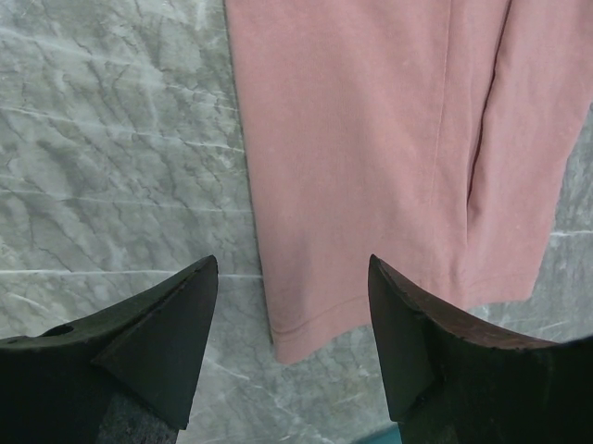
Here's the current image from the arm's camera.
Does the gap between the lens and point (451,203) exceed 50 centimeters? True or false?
False.
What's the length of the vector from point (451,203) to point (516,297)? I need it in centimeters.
About 12.6 centimeters.
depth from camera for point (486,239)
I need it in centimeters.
About 26.8 centimeters.
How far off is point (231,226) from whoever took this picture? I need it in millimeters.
About 202 millimeters.
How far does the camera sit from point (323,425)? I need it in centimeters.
About 30.9 centimeters.
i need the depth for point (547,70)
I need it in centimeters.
About 23.0 centimeters.
